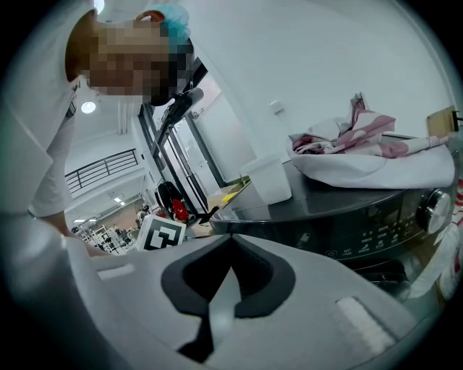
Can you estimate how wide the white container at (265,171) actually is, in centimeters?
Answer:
Around 6 centimeters.
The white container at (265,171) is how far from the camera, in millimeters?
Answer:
Around 174 millimeters.
